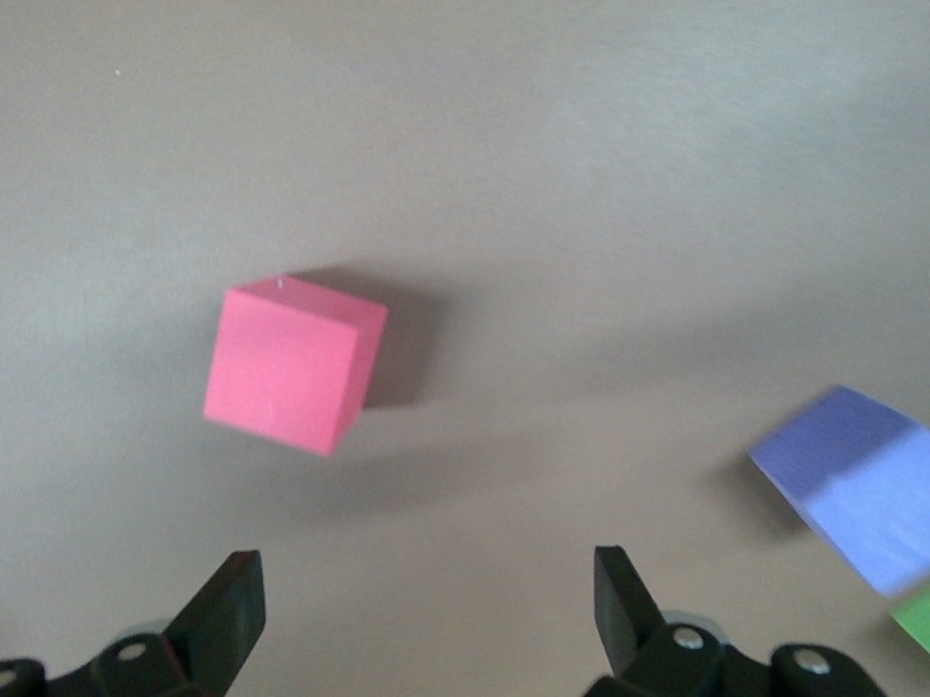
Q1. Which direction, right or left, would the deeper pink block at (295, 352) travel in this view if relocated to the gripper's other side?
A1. Right.

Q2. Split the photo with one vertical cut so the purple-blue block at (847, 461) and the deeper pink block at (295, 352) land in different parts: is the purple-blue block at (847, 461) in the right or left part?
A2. Right.

